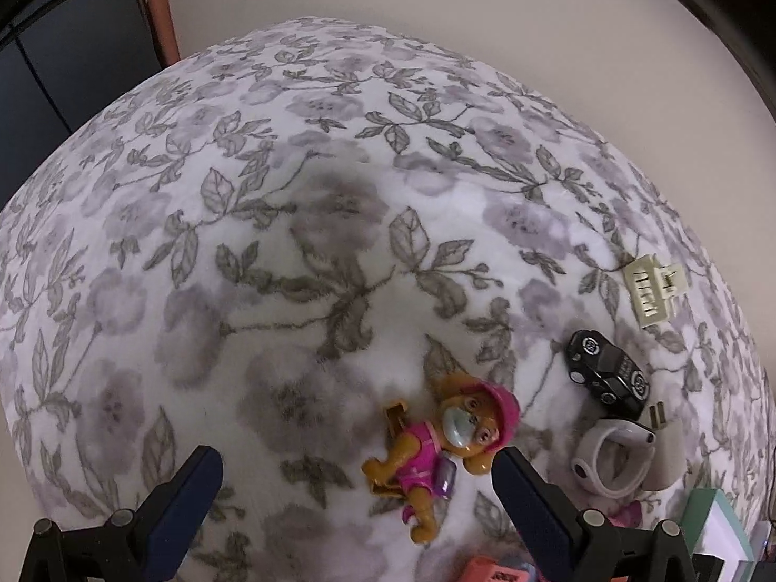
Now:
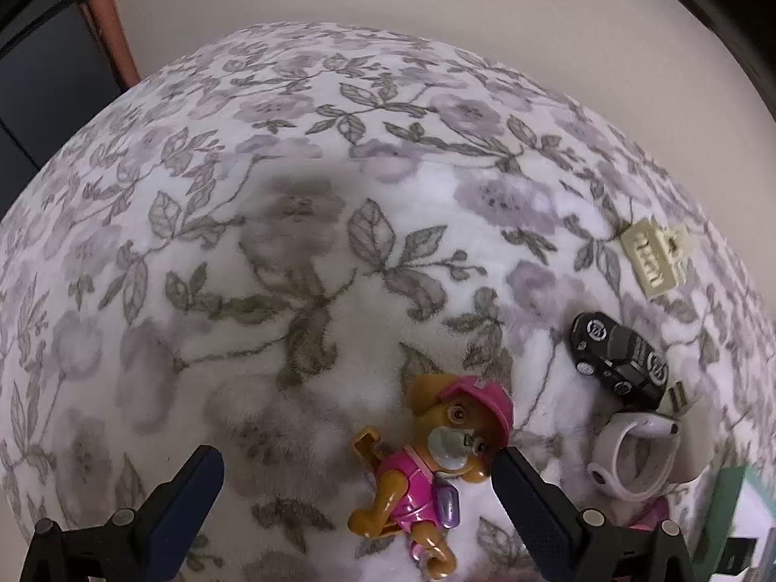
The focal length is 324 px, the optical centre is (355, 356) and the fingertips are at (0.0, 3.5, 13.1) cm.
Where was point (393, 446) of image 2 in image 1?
[413, 419]
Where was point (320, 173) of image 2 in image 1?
[368, 177]
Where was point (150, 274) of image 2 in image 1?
[200, 244]
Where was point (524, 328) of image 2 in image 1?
[529, 336]
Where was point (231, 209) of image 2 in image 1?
[284, 197]
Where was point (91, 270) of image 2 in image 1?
[137, 233]
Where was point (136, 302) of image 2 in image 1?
[184, 267]
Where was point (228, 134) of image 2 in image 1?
[281, 124]
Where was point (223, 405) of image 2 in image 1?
[265, 369]
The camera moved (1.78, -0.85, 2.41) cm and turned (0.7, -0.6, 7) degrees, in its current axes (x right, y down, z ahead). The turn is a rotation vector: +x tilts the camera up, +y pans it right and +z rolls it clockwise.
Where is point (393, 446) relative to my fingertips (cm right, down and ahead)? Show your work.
Match in image 1: (413, 419)
Lens distortion: small
Without the rotation = (413, 419) rotated by (-0.7, 0.6, -7) degrees = (424, 415)
Shift in x = 424 − 393 = 31 px
Pixels from centre = 424 − 355 = 69 px
Depth = (focal length × move right − pixels from centre × move ahead) ÷ shift = (324 × 1.78 − 69 × 2.41) ÷ 31 = (576.72 − 166.29) ÷ 31 = 410.43 ÷ 31 = 13.2 cm
Right of the camera = (x − centre x) × depth ÷ focal length = (393 − 355) × 13.2 ÷ 324 = 1.5 cm
Down from the camera = (y − centre y) × depth ÷ focal length = (446 − 356) × 13.2 ÷ 324 = 3.7 cm
From the fingertips = (right, down, depth) − fingertips = (1.5, 3.7, 13.2) − (0.0, 3.5, 13.1) = (1.5, 0.2, 0.1) cm
Between the fingers? yes
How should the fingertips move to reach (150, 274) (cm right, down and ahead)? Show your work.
Match in image 1: (200, 244)
Lens distortion: too large to triangulate
Depth by eye ≈ 16.7 cm
Right of the camera ≈ -12.7 cm
Down from the camera ≈ -5.1 cm
From the fingertips = (right, down, depth) − fingertips = (-12.7, -5.1, 16.7) − (0.0, 3.5, 13.1) = (-12.7, -8.6, 3.6) cm
Between the fingers? no
